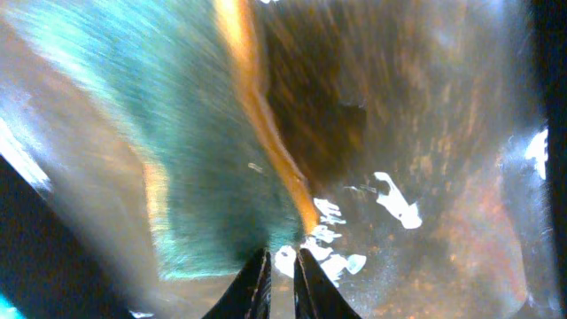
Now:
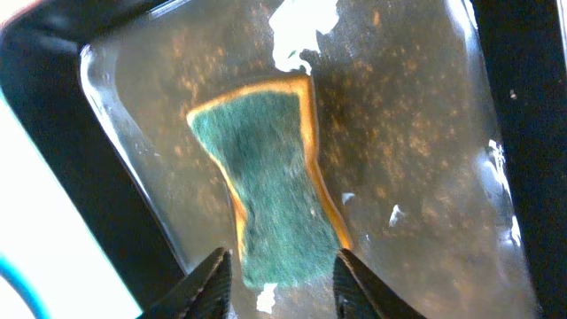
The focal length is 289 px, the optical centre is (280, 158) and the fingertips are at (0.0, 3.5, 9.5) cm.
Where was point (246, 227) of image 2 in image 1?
[162, 196]
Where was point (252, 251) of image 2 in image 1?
[172, 229]
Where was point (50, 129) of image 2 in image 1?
out of view
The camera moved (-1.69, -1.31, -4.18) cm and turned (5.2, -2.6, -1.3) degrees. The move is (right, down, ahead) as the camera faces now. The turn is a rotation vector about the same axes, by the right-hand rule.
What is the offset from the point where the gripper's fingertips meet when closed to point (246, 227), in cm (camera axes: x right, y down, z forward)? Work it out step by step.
Same point in image 1: (162, 196)
Lens distortion: small
Corrected for the turn = (162, 196) rotated by (-5.2, 2.6, 1.3) degrees = (174, 220)
Shift in x = 174 - 246 = -72 px
Pixels from centre = 174 - 280 = -106 px
Depth = (focal length × move right - pixels from centre × move ahead) / shift = (289 × (-1.69) - (-106) × (-4.18)) / (-72) = (-488.41 - 443.08) / (-72) = -931.49 / (-72) = 12.9 cm
Right of the camera = (x - centre x) × depth / focal length = (246 - 280) × 12.9 / 289 = -1.5 cm
Down from the camera = (y - centre y) × depth / focal length = (227 - 158) × 12.9 / 289 = 3.1 cm
From the fingertips = (right, down, depth) - fingertips = (-1.5, 3.1, 12.9) - (0.0, 3.5, 9.5) = (-1.5, -0.4, 3.4) cm
If I closed now, would that point be between the fingertips? no
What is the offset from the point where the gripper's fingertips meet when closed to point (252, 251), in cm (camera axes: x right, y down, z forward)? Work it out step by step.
Same point in image 1: (172, 229)
Lens distortion: small
Corrected for the turn = (172, 229) rotated by (-5.2, 2.6, 1.3) degrees = (182, 254)
Shift in x = 182 - 252 = -70 px
Pixels from centre = 182 - 280 = -98 px
Depth = (focal length × move right - pixels from centre × move ahead) / shift = (289 × (-1.69) - (-98) × (-4.18)) / (-70) = (-488.41 - 409.64) / (-70) = -898.05 / (-70) = 12.8 cm
Right of the camera = (x - centre x) × depth / focal length = (252 - 280) × 12.8 / 289 = -1.2 cm
Down from the camera = (y - centre y) × depth / focal length = (251 - 158) × 12.8 / 289 = 4.1 cm
From the fingertips = (right, down, depth) - fingertips = (-1.2, 4.1, 12.8) - (0.0, 3.5, 9.5) = (-1.2, 0.6, 3.3) cm
If I closed now, would that point be between the fingertips? no
